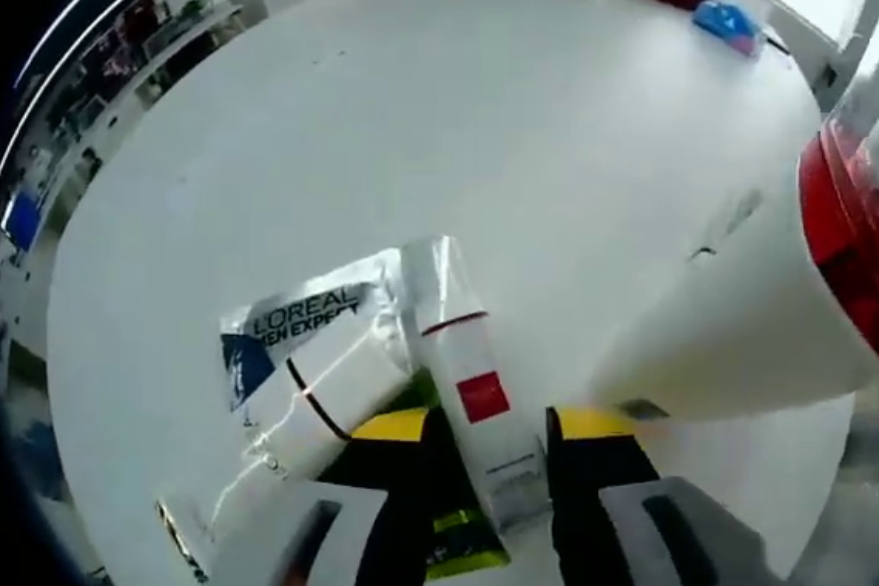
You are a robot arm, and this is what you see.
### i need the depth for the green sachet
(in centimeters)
about 10.1 centimetres

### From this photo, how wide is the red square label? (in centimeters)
about 1.5 centimetres

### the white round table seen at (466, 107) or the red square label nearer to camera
the red square label

